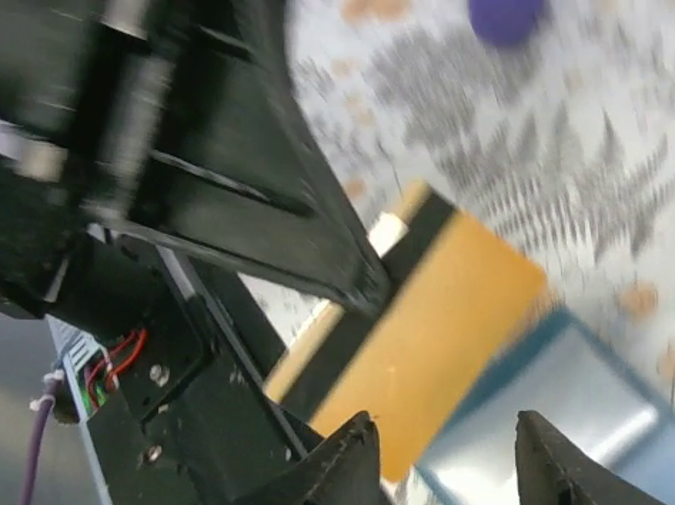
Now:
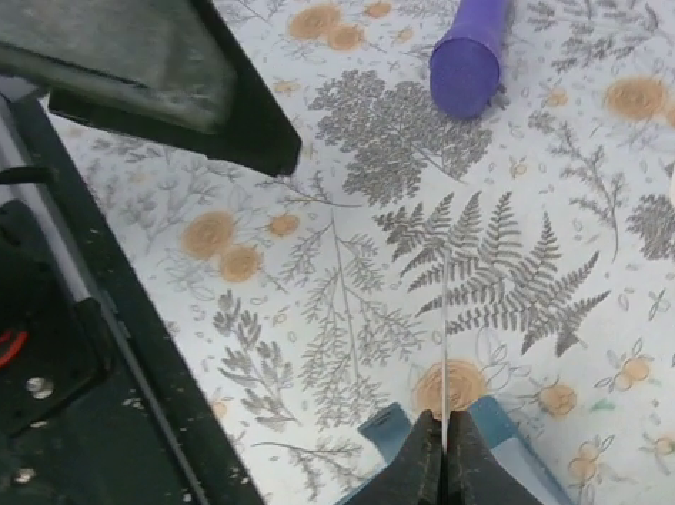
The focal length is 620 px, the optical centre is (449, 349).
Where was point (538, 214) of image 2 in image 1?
[598, 116]
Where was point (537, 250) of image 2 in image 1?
[600, 152]
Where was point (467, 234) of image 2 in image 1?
[526, 155]
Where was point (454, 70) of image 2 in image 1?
[494, 3]
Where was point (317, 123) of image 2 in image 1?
[374, 91]
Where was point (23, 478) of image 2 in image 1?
[154, 455]
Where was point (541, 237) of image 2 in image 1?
[603, 138]
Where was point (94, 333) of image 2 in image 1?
[201, 321]
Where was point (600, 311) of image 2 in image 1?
out of view
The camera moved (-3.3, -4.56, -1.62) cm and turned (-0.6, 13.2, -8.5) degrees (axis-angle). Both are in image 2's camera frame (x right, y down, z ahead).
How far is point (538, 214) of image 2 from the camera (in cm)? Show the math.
In image 1: (598, 116)
Lens distortion: small
Corrected for the turn = (598, 116) rotated by (0.6, -13.2, 8.5) degrees = (485, 130)
Disparity in y = 130 - 214 = -84 px
Pixels from centre = 130 - 349 = -219 px
Depth = (focal length * move down - pixels from centre * move ahead) / disparity = (620 * (-4.56) - (-219) * (-1.62)) / (-84) = (-2827.2 - 354.78) / (-84) = -3181.98 / (-84) = 37.9 cm
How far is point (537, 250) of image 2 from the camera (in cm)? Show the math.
In image 1: (600, 152)
Lens distortion: small
Corrected for the turn = (600, 152) rotated by (0.6, -13.2, 8.5) degrees = (482, 165)
Disparity in y = 165 - 250 = -85 px
Pixels from centre = 165 - 349 = -184 px
Depth = (focal length * move down - pixels from centre * move ahead) / disparity = (620 * (-4.56) - (-184) * (-1.62)) / (-85) = (-2827.2 - 298.08) / (-85) = -3125.28 / (-85) = 36.8 cm
